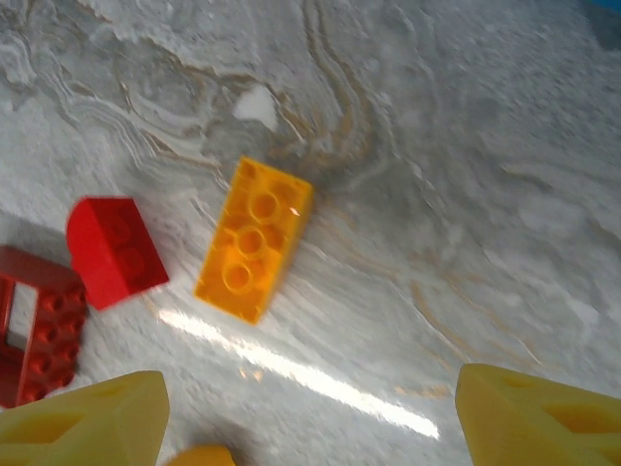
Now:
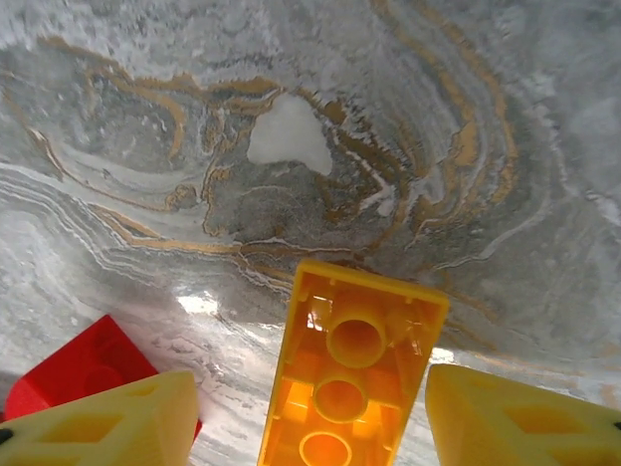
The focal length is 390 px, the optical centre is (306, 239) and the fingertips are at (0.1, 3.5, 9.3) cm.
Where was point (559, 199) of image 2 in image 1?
[391, 160]
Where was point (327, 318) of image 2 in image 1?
[252, 190]
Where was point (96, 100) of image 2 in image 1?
[160, 72]
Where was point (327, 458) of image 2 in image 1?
[238, 282]
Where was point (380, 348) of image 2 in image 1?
[277, 213]
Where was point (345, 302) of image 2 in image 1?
[262, 182]
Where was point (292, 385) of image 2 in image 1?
[227, 232]
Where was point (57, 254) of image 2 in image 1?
[113, 155]
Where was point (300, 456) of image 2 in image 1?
[223, 279]
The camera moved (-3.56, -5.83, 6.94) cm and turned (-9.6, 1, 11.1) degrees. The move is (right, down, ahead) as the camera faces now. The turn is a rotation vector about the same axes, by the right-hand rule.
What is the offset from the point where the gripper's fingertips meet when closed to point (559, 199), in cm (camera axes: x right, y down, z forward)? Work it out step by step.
In image 1: (391, 160)
Lens distortion: small
Corrected for the turn = (391, 160) rotated by (9.6, -1, -11.1) degrees = (364, 74)
Shift in x = 364 - 559 = -195 px
Pixels from centre = 364 - 306 = 58 px
Depth = (focal length · move right - pixels from centre · move ahead) / shift = (390 · (-3.56) - 58 · 6.94) / (-195) = (-1388.4 - 402.52) / (-195) = -1790.92 / (-195) = 9.2 cm
Right of the camera = (x - centre x) · depth / focal length = (559 - 306) · 9.2 / 390 = 6.0 cm
Down from the camera = (y - centre y) · depth / focal length = (199 - 239) · 9.2 / 390 = -0.9 cm
Offset = (right, down, depth) - fingertips = (6.0, -0.9, 9.2) - (0.1, 3.5, 9.3) = (5.9, -4.4, -0.1) cm
If I closed now, would that point be between the fingertips? no
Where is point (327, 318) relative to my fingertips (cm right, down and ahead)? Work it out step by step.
In image 1: (252, 190)
Lens distortion: small
Corrected for the turn = (252, 190) rotated by (9.6, -1, -11.1) degrees = (228, 134)
Shift in y = 134 - 318 = -184 px
Pixels from centre = 134 - 239 = -105 px
Depth = (focal length · move down - pixels from centre · move ahead) / shift = (390 · (-5.83) - (-105) · 6.94) / (-184) = (-2273.7 - (-728.7)) / (-184) = -1545 / (-184) = 8.4 cm
Right of the camera = (x - centre x) · depth / focal length = (327 - 306) · 8.4 / 390 = 0.5 cm
Down from the camera = (y - centre y) · depth / focal length = (318 - 239) · 8.4 / 390 = 1.7 cm
Offset = (right, down, depth) - fingertips = (0.5, 1.7, 8.4) - (0.1, 3.5, 9.3) = (0.4, -1.8, -0.9) cm
If I closed now, would that point be between the fingertips? no
